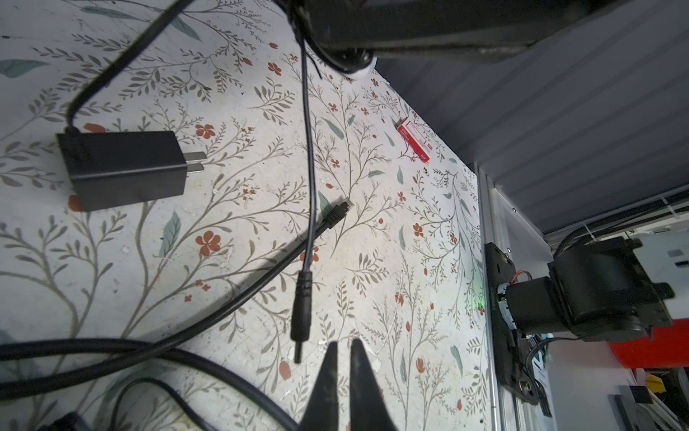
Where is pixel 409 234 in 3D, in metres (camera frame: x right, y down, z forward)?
(0.080, 0.021, 0.297)

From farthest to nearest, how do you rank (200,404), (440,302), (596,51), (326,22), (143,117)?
1. (596,51)
2. (440,302)
3. (143,117)
4. (200,404)
5. (326,22)

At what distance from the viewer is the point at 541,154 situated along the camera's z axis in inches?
19.25

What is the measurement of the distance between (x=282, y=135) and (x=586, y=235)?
0.687 metres

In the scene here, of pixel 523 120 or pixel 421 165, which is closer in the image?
pixel 421 165

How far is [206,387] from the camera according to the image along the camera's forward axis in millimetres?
134

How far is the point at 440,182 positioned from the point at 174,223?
1.205ft

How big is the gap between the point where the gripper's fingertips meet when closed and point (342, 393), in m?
0.106

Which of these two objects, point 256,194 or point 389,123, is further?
point 389,123

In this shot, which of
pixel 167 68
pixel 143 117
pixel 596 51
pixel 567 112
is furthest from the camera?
pixel 567 112

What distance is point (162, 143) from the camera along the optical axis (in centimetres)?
14.0

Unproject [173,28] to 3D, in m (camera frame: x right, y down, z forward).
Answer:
(-0.156, -0.159, 0.220)

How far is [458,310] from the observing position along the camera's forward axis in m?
0.290

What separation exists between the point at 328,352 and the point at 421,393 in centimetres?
17.7

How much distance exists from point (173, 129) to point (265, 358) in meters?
0.168

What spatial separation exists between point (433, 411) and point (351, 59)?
25.9cm

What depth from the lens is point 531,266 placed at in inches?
18.76

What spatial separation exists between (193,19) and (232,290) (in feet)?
0.820

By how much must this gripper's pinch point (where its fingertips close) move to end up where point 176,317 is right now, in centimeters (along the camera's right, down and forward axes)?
(-9.6, 0.4, 4.5)

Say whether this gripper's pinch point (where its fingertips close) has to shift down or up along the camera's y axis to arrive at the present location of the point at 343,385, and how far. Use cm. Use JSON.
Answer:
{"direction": "down", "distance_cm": 6.5}

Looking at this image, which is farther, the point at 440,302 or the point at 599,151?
the point at 599,151

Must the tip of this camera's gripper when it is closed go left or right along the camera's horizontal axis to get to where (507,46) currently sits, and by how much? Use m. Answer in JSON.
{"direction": "right", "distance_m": 0.053}

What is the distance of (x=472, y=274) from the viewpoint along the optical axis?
13.39 inches

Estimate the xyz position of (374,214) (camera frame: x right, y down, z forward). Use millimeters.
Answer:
(33, -1, 273)

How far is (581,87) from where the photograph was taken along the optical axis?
401mm

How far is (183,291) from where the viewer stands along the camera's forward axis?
0.146m

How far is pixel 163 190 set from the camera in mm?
150
